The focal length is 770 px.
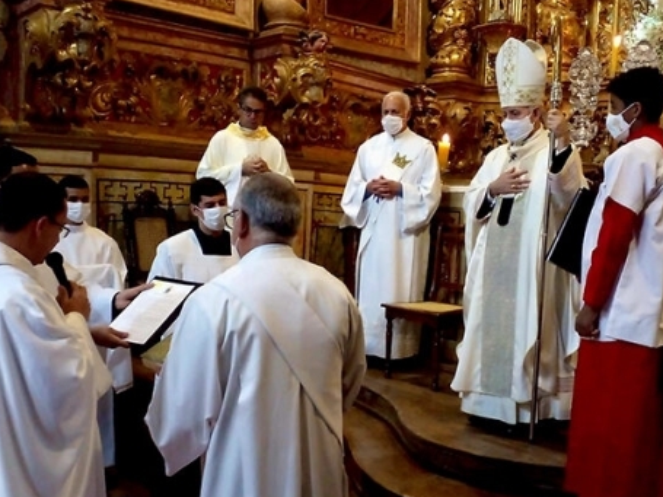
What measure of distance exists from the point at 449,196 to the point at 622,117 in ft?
9.42

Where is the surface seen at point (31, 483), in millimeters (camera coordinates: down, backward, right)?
(709, -2365, -905)

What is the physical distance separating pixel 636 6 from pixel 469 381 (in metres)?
5.22

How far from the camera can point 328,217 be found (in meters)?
7.54

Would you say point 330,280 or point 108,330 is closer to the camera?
point 330,280

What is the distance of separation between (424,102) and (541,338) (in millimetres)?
4497

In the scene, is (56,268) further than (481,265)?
No

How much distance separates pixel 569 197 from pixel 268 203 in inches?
91.9

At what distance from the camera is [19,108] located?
575 cm

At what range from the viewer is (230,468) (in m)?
2.18

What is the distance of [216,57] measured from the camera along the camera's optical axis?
699cm

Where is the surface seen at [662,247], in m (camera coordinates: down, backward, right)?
(-0.01, -3.04, 1.33)

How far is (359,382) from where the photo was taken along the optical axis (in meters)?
2.49

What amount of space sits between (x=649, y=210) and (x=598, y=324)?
0.51m

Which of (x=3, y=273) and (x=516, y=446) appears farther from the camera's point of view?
(x=516, y=446)

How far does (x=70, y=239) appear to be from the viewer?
4.69m

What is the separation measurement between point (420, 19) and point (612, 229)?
19.6 feet

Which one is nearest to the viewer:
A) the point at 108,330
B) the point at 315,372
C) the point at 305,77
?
the point at 315,372

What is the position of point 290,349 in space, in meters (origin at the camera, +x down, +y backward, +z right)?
(0.28, -2.16, -0.11)

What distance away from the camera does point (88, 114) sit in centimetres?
606

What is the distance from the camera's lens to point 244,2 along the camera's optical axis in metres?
7.10

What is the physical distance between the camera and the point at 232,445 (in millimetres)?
2176

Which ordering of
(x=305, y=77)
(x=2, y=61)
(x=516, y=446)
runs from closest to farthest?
(x=516, y=446) < (x=2, y=61) < (x=305, y=77)
